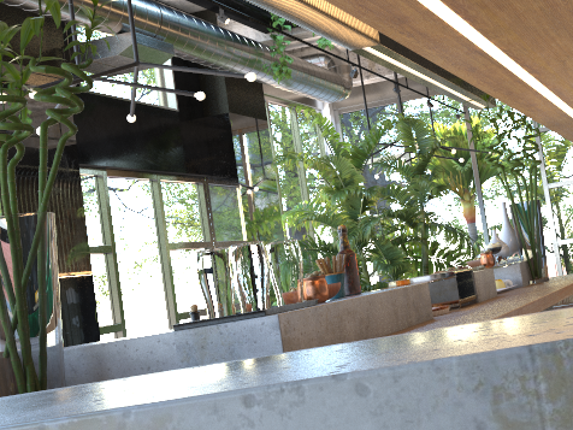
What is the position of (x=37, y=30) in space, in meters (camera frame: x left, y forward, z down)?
(0.65, 3.06, -0.50)

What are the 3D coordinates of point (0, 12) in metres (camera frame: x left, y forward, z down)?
(2.08, 8.52, -1.52)

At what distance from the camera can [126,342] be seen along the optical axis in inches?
124

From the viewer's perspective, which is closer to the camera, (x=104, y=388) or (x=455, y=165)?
(x=104, y=388)

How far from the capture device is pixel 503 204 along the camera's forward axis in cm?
677

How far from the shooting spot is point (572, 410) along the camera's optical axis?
61 centimetres

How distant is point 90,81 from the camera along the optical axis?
3.02 metres

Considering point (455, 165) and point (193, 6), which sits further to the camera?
point (455, 165)

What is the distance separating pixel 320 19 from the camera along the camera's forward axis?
14.3ft

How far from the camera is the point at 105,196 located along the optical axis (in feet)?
33.4

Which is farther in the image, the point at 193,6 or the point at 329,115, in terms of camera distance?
the point at 329,115

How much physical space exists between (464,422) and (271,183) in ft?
39.7

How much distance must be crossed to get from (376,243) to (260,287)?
8672 mm

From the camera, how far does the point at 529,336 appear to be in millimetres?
679

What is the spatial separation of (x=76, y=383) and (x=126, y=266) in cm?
731

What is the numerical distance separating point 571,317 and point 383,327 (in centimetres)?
302

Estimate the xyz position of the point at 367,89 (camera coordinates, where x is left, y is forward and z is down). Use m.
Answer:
(-1.17, 15.73, -1.83)

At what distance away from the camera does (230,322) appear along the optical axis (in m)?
3.03

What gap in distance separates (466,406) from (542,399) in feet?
0.15

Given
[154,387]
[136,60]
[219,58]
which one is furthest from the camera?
[219,58]

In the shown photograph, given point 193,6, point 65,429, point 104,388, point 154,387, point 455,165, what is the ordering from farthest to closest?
1. point 455,165
2. point 193,6
3. point 104,388
4. point 154,387
5. point 65,429

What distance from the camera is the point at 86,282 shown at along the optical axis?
9.00 m

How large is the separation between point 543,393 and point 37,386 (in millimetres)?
2514
